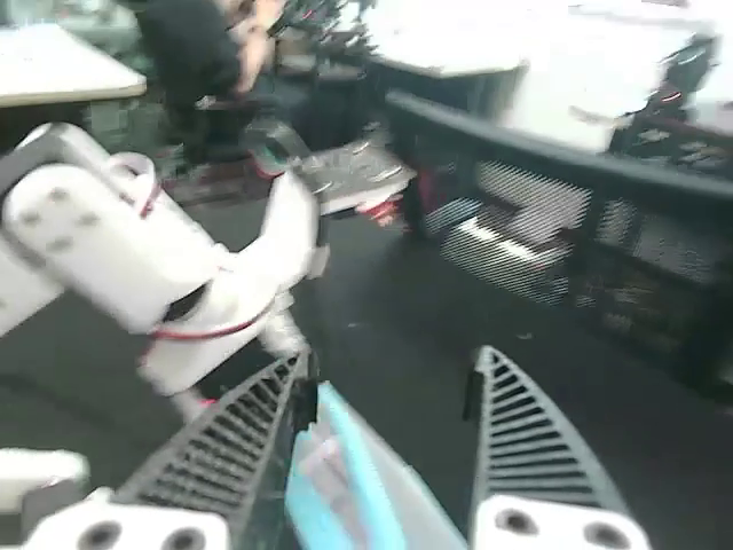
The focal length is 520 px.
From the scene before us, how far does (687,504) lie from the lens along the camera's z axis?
0.38 m

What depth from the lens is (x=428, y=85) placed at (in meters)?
2.06

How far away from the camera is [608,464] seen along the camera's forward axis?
16.14 inches

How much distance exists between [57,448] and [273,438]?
39.2 centimetres

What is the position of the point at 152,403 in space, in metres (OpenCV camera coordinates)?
(-0.174, 0.115, 0.439)

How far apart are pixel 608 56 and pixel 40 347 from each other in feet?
7.35

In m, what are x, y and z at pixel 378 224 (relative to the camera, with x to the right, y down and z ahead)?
(0.026, -0.060, 0.717)

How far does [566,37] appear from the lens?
2185mm

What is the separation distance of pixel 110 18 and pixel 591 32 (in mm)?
1939

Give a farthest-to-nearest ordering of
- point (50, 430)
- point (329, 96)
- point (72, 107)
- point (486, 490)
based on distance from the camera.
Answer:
point (329, 96), point (72, 107), point (50, 430), point (486, 490)

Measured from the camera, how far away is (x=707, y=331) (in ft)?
1.77

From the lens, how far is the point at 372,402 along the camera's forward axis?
0.45m

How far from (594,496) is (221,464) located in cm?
5.8

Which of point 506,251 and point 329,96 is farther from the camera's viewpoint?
point 329,96

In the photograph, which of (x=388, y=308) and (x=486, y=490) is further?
(x=388, y=308)

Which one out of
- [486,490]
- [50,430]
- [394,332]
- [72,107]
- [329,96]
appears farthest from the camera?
[329,96]

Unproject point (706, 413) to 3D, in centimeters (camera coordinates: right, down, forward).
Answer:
(30.7, 12.9, 46.1)

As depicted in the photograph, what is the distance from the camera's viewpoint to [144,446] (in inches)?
15.87

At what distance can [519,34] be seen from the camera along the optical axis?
7.638ft

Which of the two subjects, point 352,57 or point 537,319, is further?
point 352,57

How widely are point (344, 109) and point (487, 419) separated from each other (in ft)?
6.90

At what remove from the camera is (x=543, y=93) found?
2330mm

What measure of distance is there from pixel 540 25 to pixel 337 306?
2.16 metres
